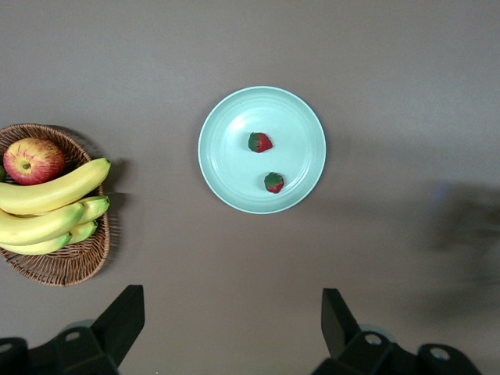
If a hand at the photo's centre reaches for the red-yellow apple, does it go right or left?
left
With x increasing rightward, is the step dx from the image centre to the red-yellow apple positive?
no
